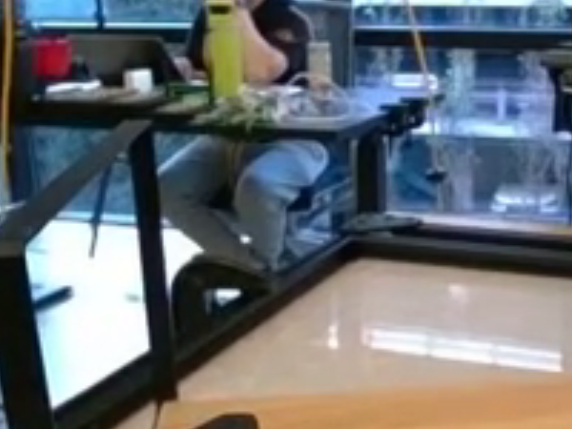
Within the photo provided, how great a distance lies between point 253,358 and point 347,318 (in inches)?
3.63

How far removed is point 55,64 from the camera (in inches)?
110.09

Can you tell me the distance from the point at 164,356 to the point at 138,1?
3361mm

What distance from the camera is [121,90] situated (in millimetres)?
2544

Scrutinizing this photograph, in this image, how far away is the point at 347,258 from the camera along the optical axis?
81.7 cm

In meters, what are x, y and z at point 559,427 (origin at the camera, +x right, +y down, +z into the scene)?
(0.123, 0.096, 0.398)

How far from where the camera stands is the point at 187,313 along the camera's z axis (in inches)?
28.26

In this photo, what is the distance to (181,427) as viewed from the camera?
0.425 metres

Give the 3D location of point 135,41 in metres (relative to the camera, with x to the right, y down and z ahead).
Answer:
(-0.408, -0.485, 2.807)

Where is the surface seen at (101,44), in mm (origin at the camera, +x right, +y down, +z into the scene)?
(-517, -488, 2894)

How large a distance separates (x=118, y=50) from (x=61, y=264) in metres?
1.200

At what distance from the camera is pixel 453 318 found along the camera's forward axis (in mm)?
666

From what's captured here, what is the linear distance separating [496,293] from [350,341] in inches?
5.82

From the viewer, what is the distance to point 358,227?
0.882 meters

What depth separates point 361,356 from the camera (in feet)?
2.006

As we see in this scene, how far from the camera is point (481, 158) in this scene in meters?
2.978
